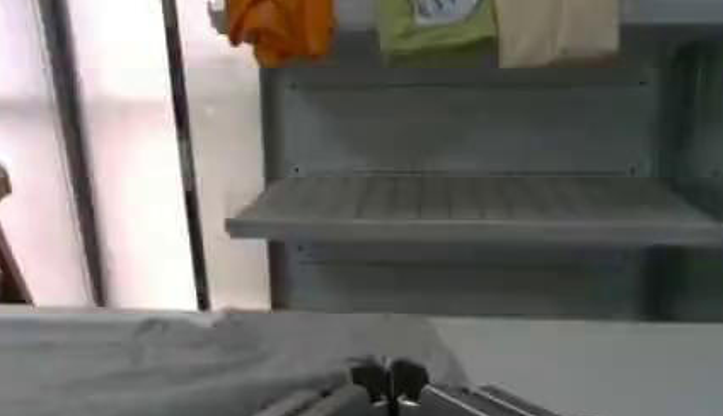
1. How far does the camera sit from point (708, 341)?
Roughly 0.44 metres from the viewpoint.
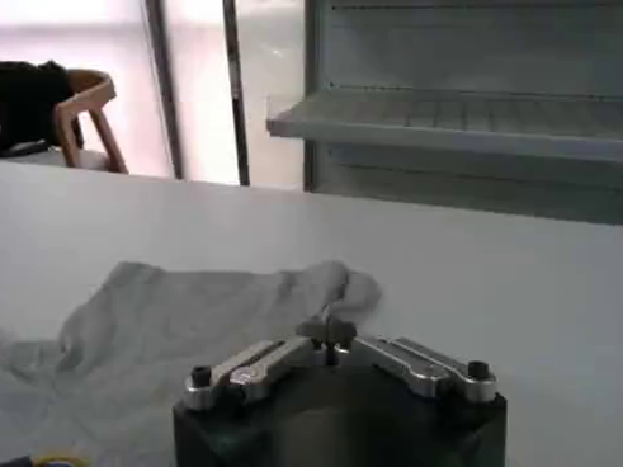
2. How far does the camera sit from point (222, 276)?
Roughly 0.28 metres from the viewpoint.
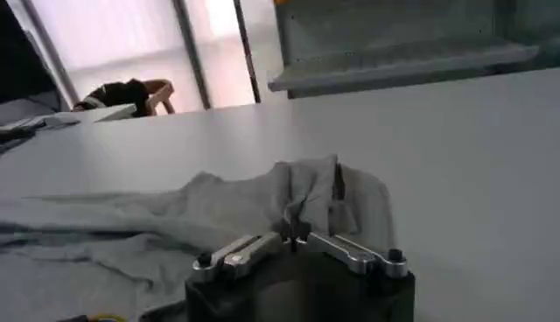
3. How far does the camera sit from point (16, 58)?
Roughly 0.98 metres from the viewpoint.
